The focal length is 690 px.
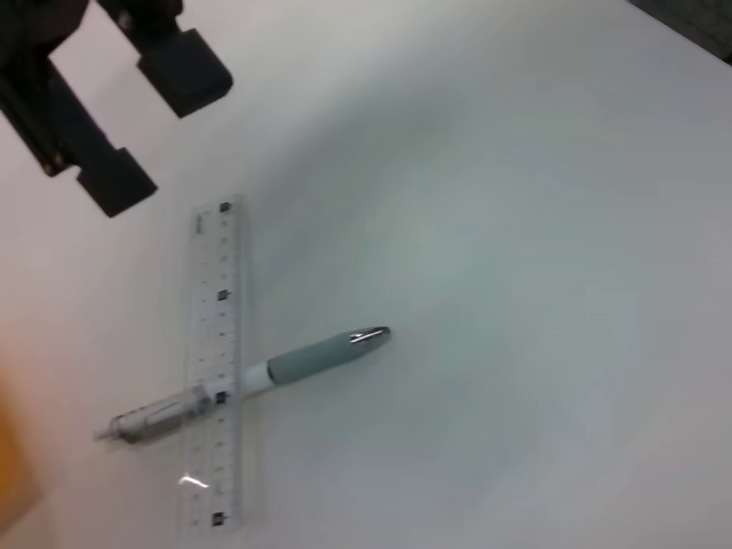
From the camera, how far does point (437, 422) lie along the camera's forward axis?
0.921 feet

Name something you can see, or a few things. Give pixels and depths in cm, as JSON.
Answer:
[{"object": "ruler", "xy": [219, 366], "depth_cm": 31.4}, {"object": "pen", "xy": [309, 359], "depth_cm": 30.0}]

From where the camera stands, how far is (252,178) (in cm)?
35.5

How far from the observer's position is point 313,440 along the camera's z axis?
29.7 cm

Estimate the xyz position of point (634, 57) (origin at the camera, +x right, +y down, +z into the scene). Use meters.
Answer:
(0.118, -0.094, 0.302)

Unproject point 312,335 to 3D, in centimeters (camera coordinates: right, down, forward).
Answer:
(-2.0, 2.7, 31.4)

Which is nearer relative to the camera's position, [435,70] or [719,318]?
[719,318]

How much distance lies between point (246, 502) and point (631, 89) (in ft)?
0.788

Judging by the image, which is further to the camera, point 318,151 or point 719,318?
point 318,151

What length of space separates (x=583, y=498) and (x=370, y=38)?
0.238 metres

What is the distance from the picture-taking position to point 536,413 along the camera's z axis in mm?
268

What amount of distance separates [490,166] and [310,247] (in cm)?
9.0

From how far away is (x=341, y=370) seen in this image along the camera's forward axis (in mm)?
303

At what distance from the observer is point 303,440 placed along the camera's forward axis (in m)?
0.299

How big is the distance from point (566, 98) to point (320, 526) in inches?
8.26

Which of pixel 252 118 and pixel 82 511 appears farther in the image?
pixel 252 118

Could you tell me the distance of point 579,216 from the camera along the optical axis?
288 mm

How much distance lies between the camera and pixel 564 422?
0.264 meters
